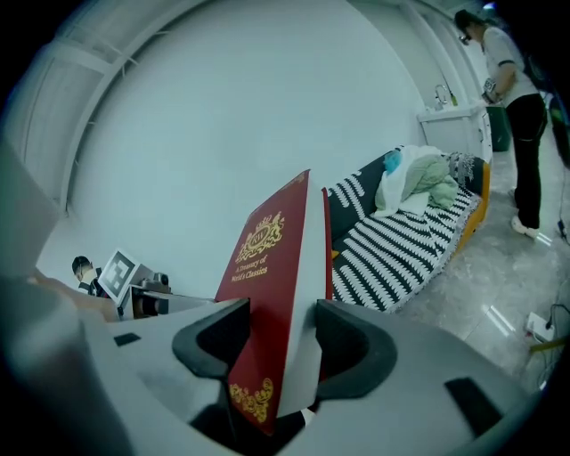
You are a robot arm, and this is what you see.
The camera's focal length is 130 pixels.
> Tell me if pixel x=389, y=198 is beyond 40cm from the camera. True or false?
True.
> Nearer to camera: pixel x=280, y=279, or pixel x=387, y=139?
Pixel x=280, y=279.
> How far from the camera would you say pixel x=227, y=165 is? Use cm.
75.4cm.
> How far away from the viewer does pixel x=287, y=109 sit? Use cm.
67.7cm.
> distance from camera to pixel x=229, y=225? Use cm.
87.2cm.
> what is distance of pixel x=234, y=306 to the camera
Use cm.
7.2cm.
